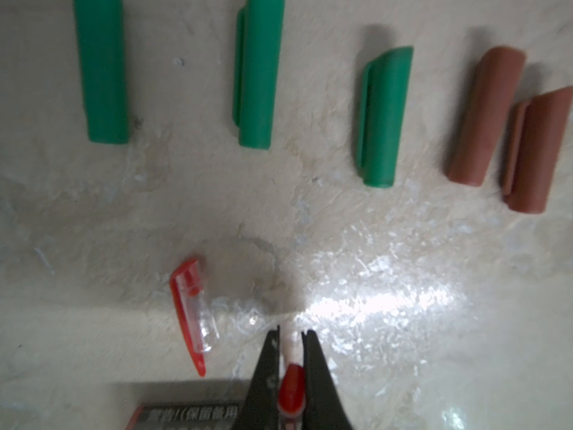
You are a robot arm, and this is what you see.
Prompt: How far is the surface at x=239, y=248 from where the picture was taken? A rough figure will do. Write numbers in words.
Response: ten centimetres

Prompt: I'd like to know the distance between the surface at x=222, y=410 and the surface at x=239, y=248. A rough figure will do. Write numbers in words.
Response: seven centimetres

Prompt: i need the depth for the surface at x=424, y=272
A rough figure will do. Write numbers in words.
Response: ten centimetres

